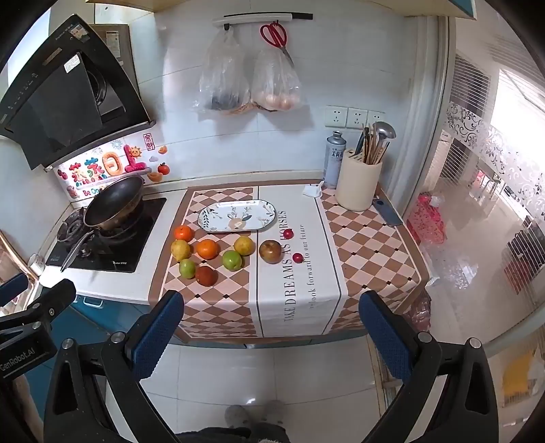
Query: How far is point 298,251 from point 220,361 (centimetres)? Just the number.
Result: 90.8
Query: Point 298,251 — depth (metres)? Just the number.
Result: 0.641
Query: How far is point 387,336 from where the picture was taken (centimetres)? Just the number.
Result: 7.8
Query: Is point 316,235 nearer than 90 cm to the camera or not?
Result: yes
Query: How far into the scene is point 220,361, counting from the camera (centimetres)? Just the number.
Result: 105.8
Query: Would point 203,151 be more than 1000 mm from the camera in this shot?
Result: no
